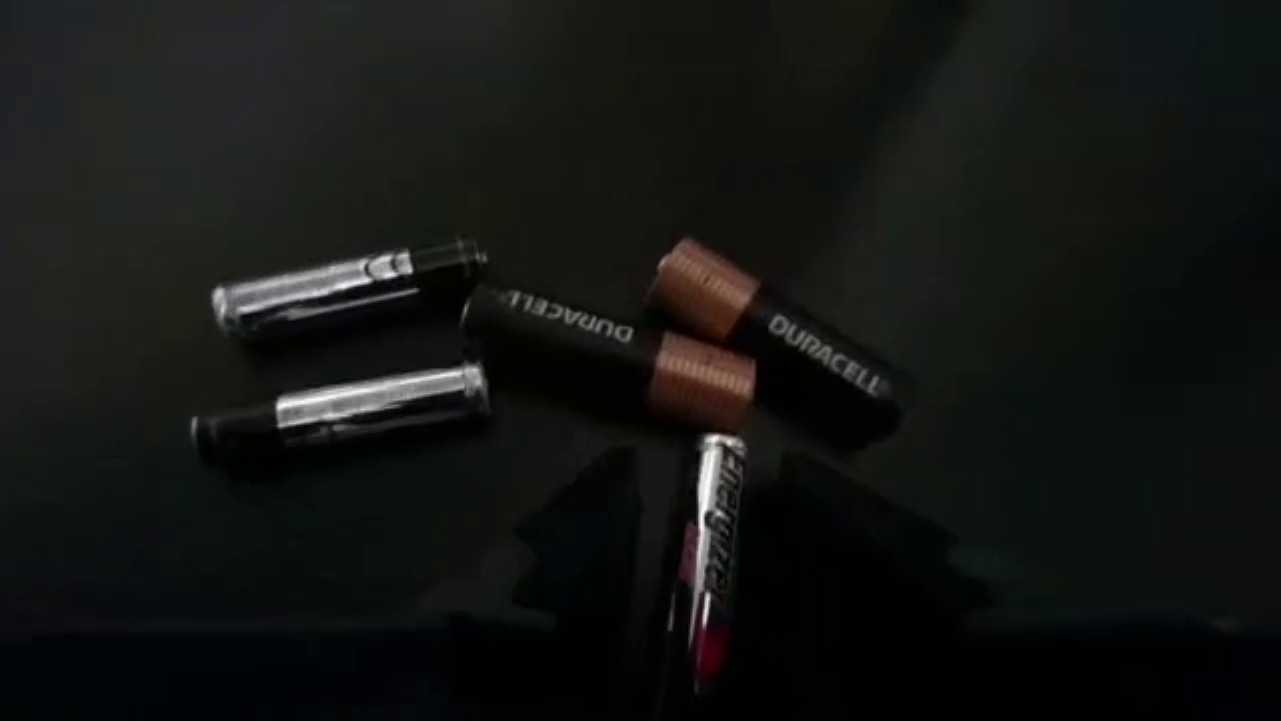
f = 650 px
**Question:** Measured lengthwise in real life, which is shorter, the silver battery at (345, 411) or the Duracell battery at (615, 363)?
**Answer:** the silver battery

**Question:** Relative position in the image: is the Duracell battery at (615, 363) right or left of the silver battery at (345, 411)?
**Answer:** right

